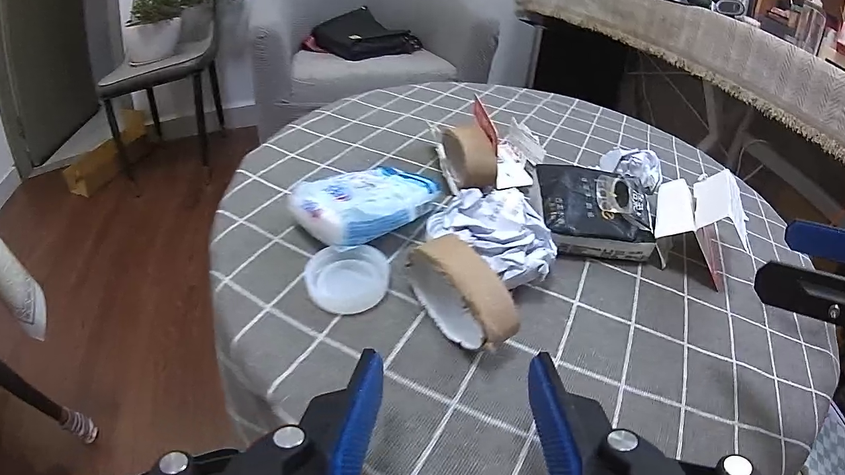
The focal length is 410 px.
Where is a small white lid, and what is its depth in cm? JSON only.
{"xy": [345, 280], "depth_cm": 19.2}
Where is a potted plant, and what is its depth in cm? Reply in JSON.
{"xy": [154, 26], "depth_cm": 85.9}
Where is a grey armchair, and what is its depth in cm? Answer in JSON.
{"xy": [426, 2], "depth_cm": 117.5}
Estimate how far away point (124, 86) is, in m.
0.858
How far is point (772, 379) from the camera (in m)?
0.167
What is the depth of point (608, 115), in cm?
45.0
